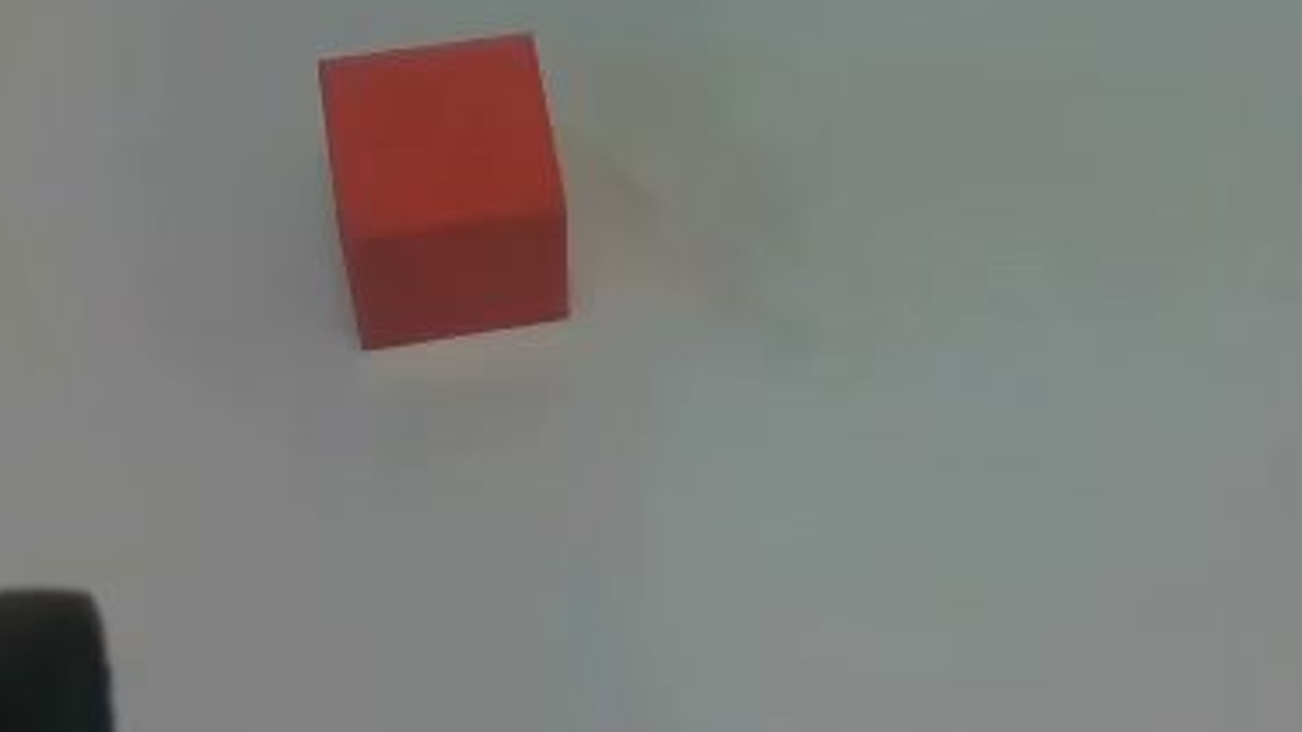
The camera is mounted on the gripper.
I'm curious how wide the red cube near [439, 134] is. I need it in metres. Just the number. 0.038
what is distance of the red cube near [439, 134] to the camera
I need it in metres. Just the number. 0.371
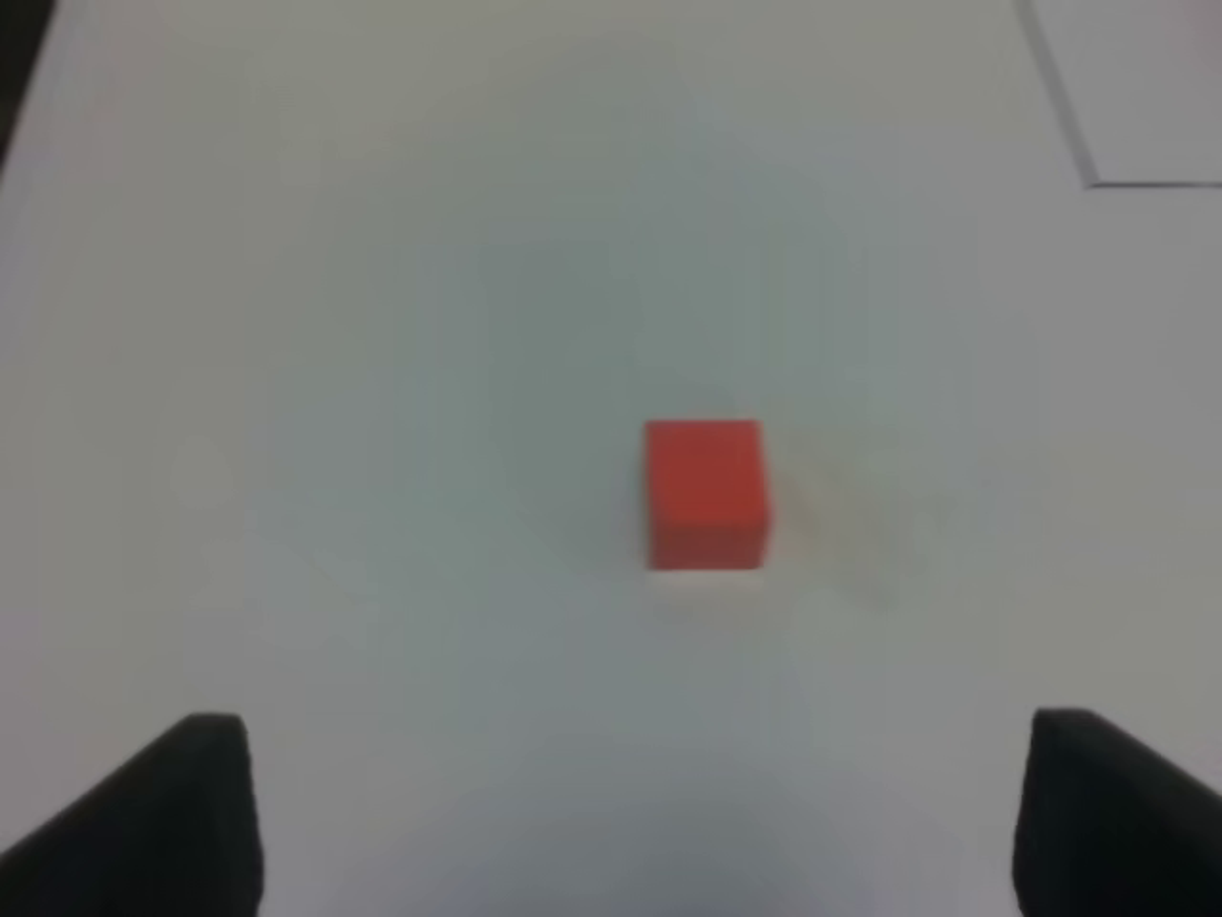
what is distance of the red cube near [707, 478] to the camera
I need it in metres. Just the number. 0.377
